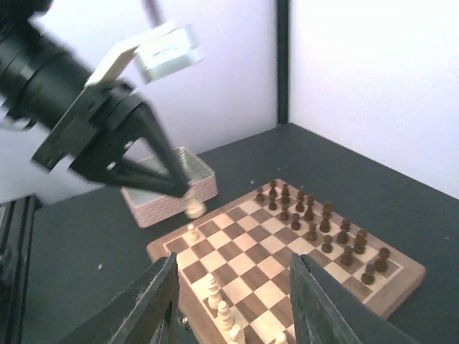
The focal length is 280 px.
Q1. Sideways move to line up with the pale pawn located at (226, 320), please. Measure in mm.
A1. The horizontal offset in the image from the tool tip to the pale pawn located at (226, 320) is 5 mm to the left.

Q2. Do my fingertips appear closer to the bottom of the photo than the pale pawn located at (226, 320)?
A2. No.

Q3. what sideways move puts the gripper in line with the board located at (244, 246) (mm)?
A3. Lining my fingers up with the board located at (244, 246) takes a sideways move of 20 mm to the right.

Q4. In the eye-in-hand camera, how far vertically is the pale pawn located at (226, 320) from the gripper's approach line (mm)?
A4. In the gripper frame, the vertical correction needed to align with the pale pawn located at (226, 320) is 217 mm down.

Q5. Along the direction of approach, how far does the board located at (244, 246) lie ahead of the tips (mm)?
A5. In the gripper's forward direction, the gap from the tips to the board located at (244, 246) measures 264 mm.

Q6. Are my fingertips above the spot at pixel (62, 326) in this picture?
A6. Yes.

